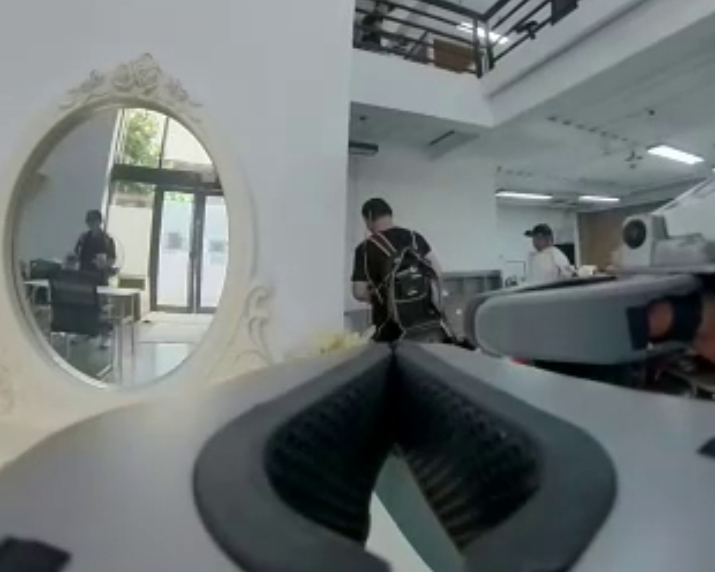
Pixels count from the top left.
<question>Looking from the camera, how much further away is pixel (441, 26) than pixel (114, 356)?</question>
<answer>roughly 2.00 meters</answer>
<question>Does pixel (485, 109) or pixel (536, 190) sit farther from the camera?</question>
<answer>pixel (536, 190)</answer>
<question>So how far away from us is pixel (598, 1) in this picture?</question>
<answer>roughly 1.39 meters</answer>
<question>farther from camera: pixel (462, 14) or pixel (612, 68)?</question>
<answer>pixel (462, 14)</answer>
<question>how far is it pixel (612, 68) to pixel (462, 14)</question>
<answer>roughly 1.76 meters</answer>
